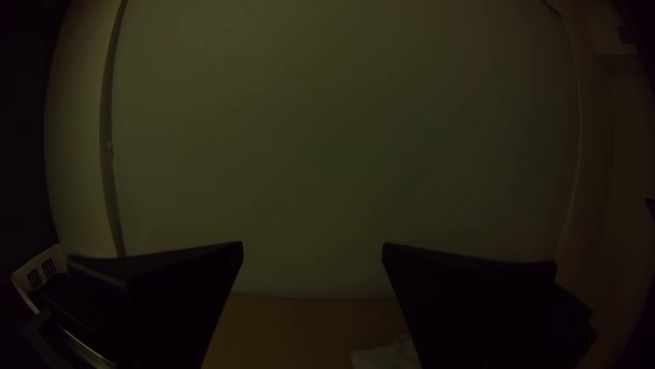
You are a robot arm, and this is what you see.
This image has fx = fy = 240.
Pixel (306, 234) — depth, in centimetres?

About 58.7 centimetres.

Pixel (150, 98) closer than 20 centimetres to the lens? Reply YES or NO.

NO

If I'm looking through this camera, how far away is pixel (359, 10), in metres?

About 0.464 metres from the camera.

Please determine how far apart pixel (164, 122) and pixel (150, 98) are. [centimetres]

About 9.3 centimetres, straight-line.

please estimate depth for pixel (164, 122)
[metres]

I'd say 0.520 metres.

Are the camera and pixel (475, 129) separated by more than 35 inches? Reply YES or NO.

NO

